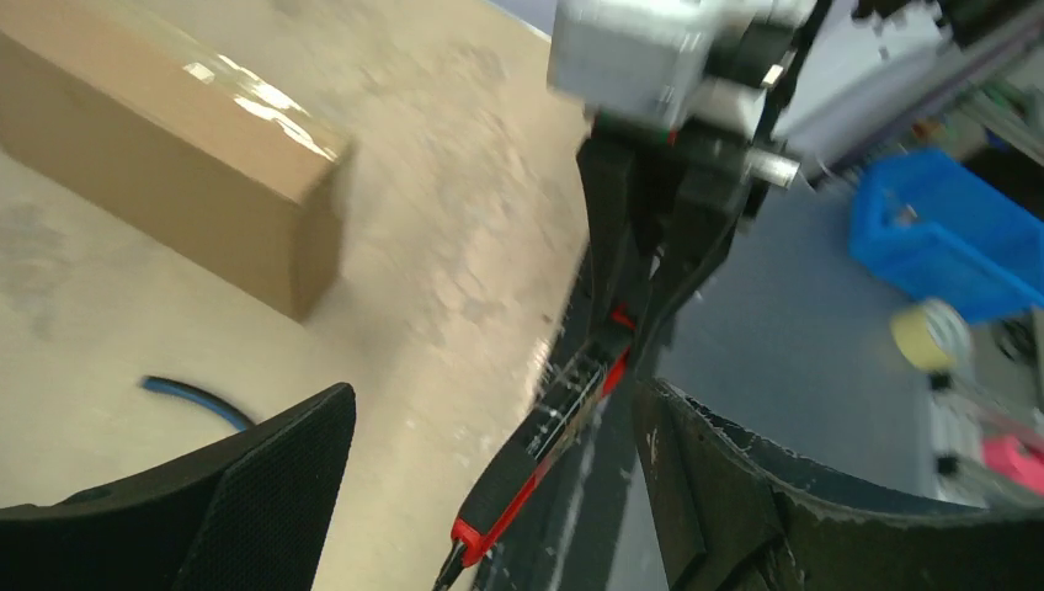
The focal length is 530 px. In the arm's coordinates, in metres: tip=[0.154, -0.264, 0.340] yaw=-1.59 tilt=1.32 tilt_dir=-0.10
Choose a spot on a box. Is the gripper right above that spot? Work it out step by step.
Box: at (139, 117)
Where the gripper would land: (394, 503)
Gap right in the image ≈ -0.174 m
Gap up in the image ≈ 0.174 m
Image right, in the arm's axes = (cos(yaw), sin(yaw)) = (cos(-1.59), sin(-1.59)) = (-0.019, -1.000)
Image up, in the arm's axes = (-sin(yaw), cos(yaw)) = (1.000, -0.019)
Move = gap right × image right + gap up × image up = -0.174 × (-0.019, -1.000) + 0.174 × (1.000, -0.019) = (0.177, 0.171) m
New position = tip + move = (0.154, -0.264) + (0.177, 0.171) = (0.331, -0.093) m
Distance to move = √(0.177² + 0.171²) = 0.246 m
Lined up (within 0.02 m)? 0.246 ≥ 0.02, so no
